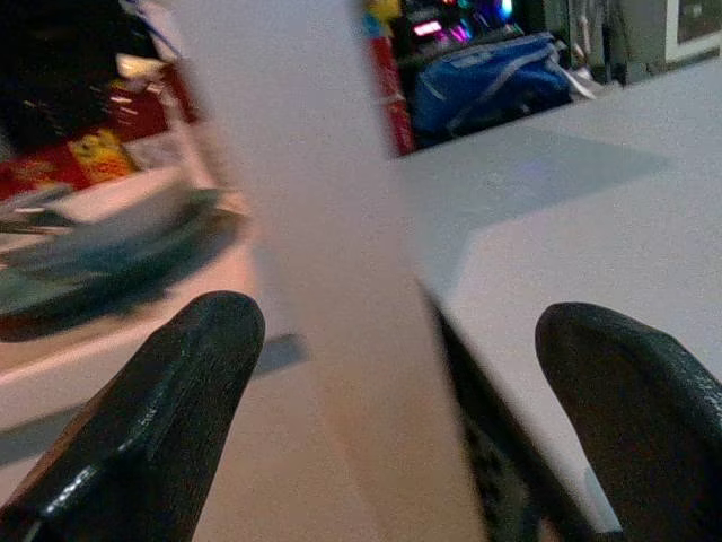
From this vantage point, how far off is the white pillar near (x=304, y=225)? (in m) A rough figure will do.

0.30 m

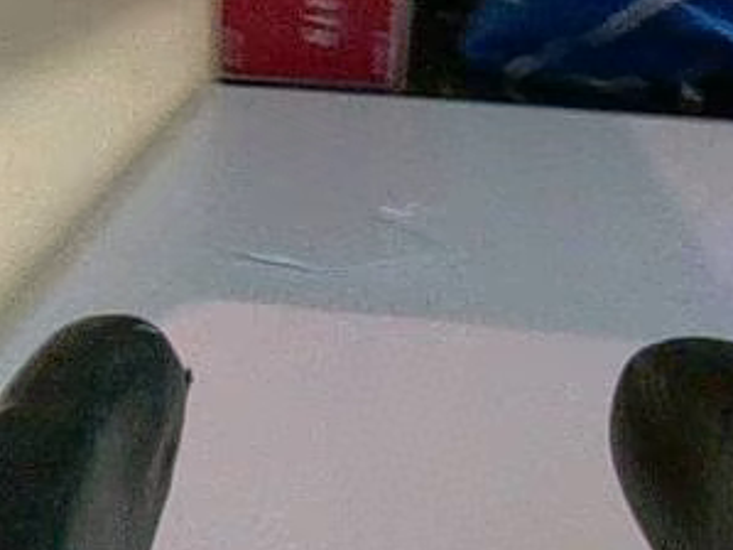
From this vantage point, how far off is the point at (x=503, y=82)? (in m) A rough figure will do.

0.89 m

